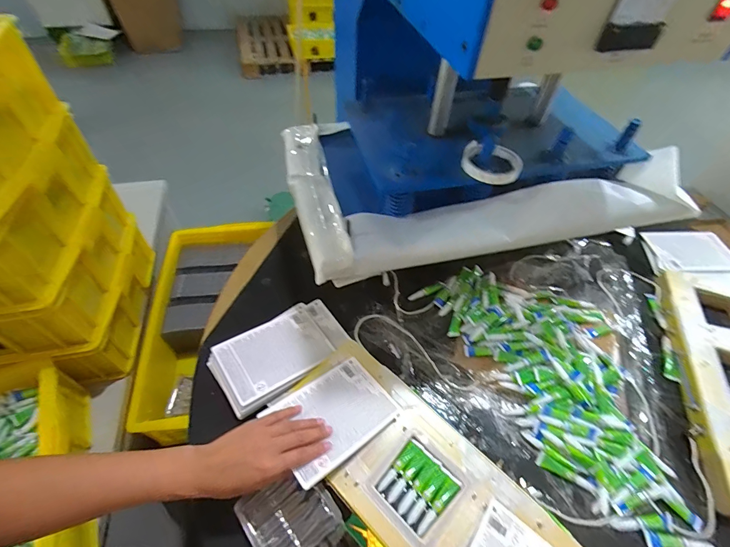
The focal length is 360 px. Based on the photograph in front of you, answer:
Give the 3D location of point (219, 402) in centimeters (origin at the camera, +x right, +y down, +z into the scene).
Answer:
(-22.8, 20.2, 55.7)

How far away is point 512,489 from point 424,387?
0.598 ft

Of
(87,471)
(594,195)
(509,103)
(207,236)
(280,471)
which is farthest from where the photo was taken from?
(207,236)

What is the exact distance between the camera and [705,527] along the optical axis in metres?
0.475

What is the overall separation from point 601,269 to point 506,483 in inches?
19.91

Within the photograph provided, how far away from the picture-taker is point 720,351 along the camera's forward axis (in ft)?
2.001

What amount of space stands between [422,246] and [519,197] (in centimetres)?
18.2

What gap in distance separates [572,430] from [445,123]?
1.742 ft

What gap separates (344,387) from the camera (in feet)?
1.742

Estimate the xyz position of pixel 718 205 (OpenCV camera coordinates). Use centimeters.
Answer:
(197.6, -38.3, 199.3)

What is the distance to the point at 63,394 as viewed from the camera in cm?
67.2

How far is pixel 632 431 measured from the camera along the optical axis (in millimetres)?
538

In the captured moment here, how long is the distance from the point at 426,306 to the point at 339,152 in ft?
1.172

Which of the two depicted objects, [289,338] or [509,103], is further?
[509,103]

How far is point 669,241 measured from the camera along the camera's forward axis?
800 millimetres

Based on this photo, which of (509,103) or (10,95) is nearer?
(10,95)

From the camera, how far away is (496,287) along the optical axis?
686mm

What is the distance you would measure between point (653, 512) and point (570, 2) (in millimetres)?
633

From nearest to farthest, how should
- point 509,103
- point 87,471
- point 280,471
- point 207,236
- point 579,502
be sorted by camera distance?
point 87,471, point 280,471, point 579,502, point 509,103, point 207,236

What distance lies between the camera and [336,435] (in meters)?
0.474

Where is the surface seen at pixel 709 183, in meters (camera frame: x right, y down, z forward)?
(1.955, -0.509, 2.021)

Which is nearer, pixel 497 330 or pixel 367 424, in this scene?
pixel 367 424

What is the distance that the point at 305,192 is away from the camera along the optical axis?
62.7cm
